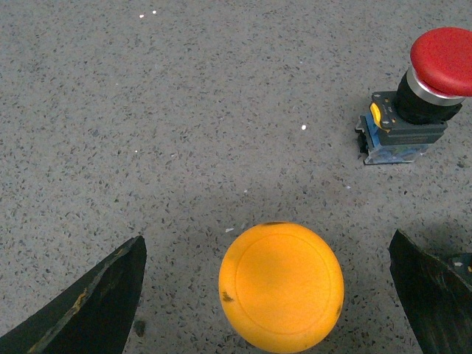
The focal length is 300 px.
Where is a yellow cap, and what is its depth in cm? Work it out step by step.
Position in the image: (282, 284)
Edges: (219, 287), (343, 287)
Size in pixels = 343 - 219 = 124 px
Real size ≈ 3.7 cm
Depth = focal length * real size / size in pixels = 300 * 3.7 / 124 = 9.0 cm
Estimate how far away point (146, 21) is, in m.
0.253
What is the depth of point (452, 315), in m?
0.073
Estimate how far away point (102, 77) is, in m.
0.224
